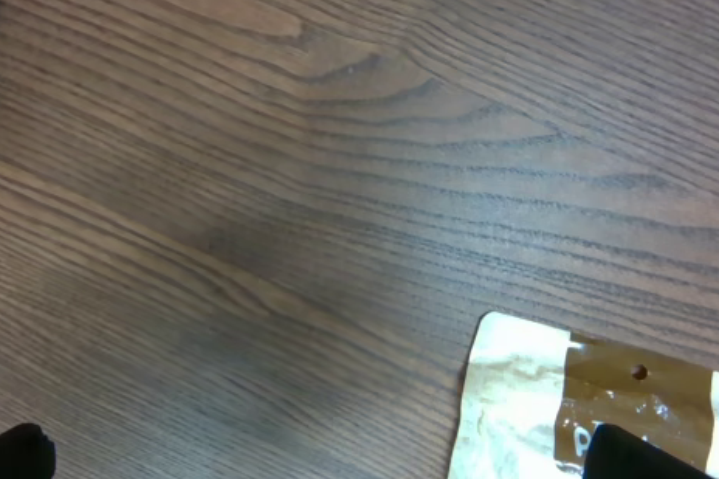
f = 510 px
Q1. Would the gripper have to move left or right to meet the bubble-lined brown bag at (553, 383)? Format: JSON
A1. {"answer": "right"}

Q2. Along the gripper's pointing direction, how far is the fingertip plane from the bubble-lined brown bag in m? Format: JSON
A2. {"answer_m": 0.13}

